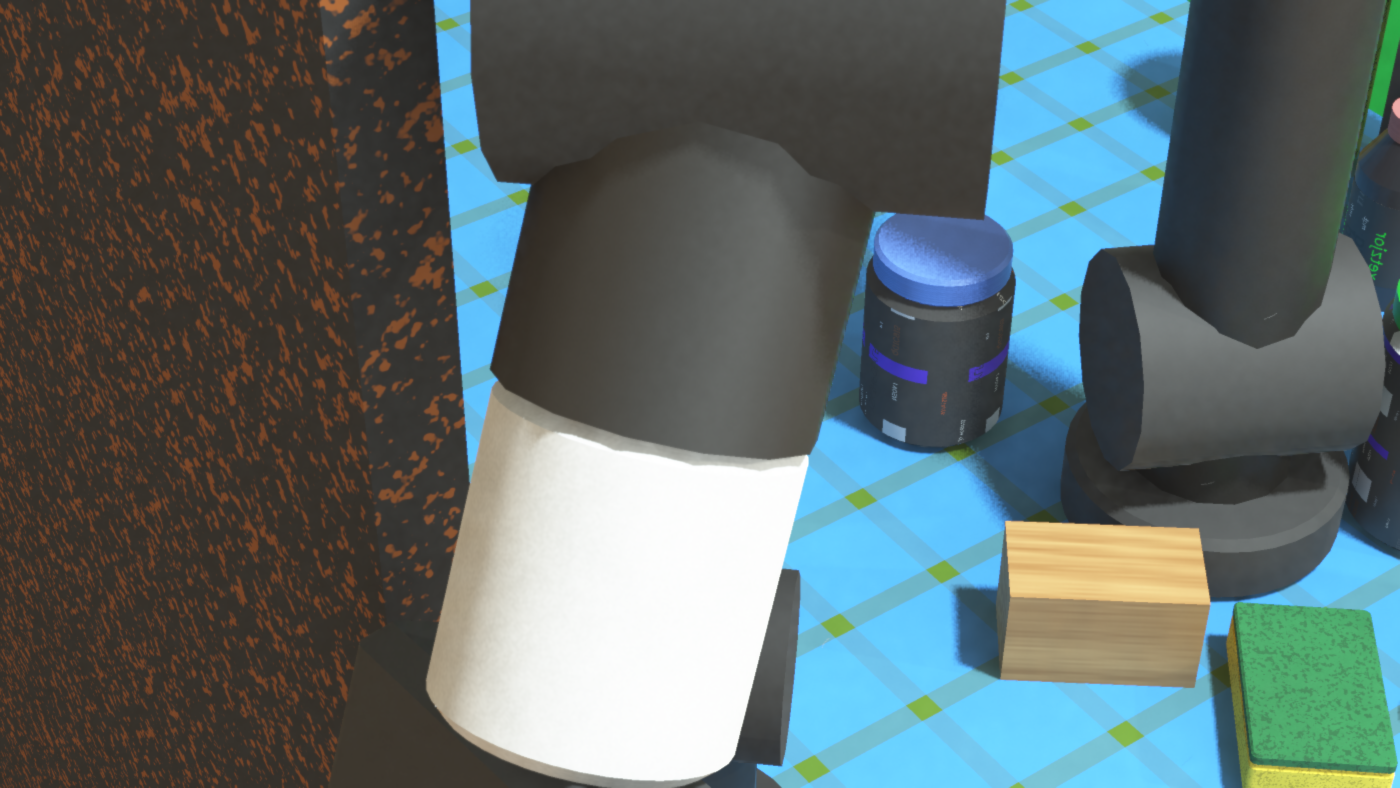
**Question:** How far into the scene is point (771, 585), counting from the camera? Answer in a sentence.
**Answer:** In camera coordinates, point (771, 585) has a depth of 38.4 cm.

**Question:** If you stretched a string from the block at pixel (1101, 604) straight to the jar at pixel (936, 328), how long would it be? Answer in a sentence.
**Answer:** Going straight from the block at pixel (1101, 604) to the jar at pixel (936, 328) covers 16.3 cm.

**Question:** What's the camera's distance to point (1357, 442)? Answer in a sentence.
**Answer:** From the viewpoint of this photo, point (1357, 442) is 104.9 cm away.

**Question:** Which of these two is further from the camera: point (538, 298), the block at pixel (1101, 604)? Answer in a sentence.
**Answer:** When point (538, 298) and the block at pixel (1101, 604) are compared by camera distance, the farther is the block at pixel (1101, 604).

